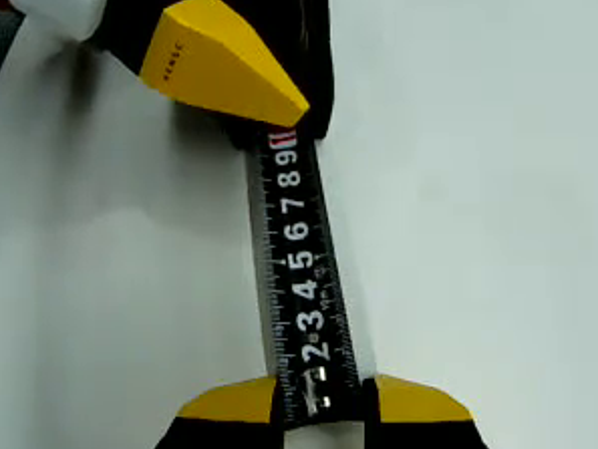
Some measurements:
Operator: In this picture, how far from the camera is the blade at (296, 280) in cm?
Robot: 12.2 centimeters.
Operator: In this picture, how far from the camera is the spot at pixel (220, 39) in cm?
Robot: 11.3 centimeters.
Operator: In this picture, how far from the camera is the spot at pixel (532, 103) in cm?
Robot: 16.7 centimeters.
Operator: In this picture, how far from the camera is the spot at pixel (437, 327) in cm?
Robot: 13.7 centimeters.
Operator: In this picture, how far from the camera is the spot at pixel (135, 65) in cm?
Robot: 11.9 centimeters.
Operator: In this picture, how far from the camera is the spot at pixel (375, 75) in cm?
Robot: 17.8 centimeters.
Operator: So how far away from us is the spot at pixel (7, 385) in this picture in cm?
Robot: 13.5 centimeters.
